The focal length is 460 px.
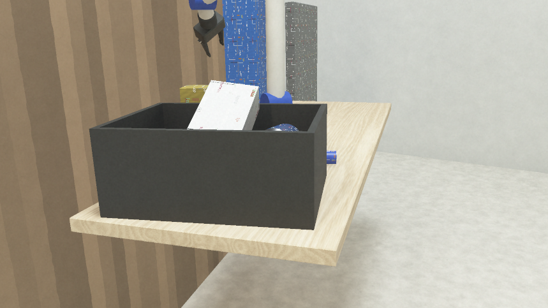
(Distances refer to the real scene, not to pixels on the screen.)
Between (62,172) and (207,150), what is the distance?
2.191 feet

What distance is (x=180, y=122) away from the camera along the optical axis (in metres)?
1.081

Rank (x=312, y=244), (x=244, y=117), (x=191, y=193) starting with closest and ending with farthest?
1. (x=312, y=244)
2. (x=191, y=193)
3. (x=244, y=117)

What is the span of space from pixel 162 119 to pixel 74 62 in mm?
387

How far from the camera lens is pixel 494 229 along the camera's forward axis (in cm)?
265.6

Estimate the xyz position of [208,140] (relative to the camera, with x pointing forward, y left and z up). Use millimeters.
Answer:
(770, 112, 23)

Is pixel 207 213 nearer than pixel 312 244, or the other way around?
pixel 312 244

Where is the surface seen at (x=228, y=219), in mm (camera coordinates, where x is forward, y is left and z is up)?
(803, 81, -116)

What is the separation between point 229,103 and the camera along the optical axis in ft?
2.962

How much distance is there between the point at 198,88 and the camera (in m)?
1.121

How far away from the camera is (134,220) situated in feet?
2.729

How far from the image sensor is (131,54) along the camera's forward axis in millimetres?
1515

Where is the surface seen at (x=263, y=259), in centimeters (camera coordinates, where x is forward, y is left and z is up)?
(236.9, 5.7, -54.8)

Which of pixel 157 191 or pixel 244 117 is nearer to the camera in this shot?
pixel 157 191

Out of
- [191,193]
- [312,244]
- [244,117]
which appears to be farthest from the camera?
[244,117]

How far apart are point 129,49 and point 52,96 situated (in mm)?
381

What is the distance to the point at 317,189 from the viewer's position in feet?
2.701

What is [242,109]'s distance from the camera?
2.923 ft

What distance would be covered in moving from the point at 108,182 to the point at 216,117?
23.2 centimetres

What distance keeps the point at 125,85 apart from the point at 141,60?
0.132 m

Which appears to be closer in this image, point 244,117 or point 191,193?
point 191,193

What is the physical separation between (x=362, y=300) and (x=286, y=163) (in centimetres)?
143.3

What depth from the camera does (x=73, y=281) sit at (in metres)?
1.315
